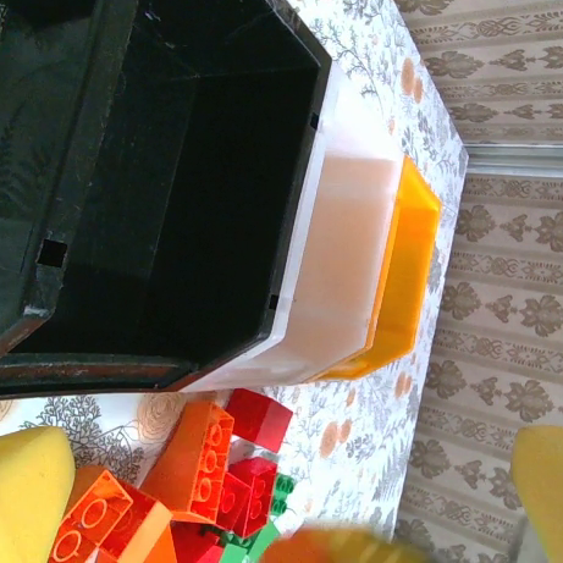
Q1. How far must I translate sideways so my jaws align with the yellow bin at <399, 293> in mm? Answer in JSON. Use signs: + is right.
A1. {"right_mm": 91}

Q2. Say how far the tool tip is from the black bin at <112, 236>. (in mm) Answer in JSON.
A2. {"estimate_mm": 174}

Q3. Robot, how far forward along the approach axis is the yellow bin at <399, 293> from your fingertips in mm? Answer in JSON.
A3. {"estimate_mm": 315}

